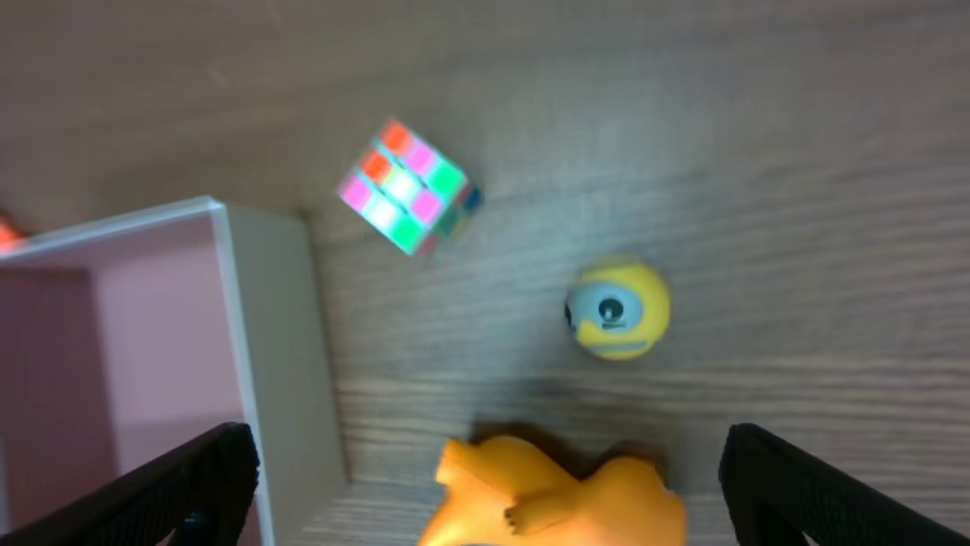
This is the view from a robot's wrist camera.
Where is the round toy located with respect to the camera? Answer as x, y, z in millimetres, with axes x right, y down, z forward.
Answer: 71, 16, 256
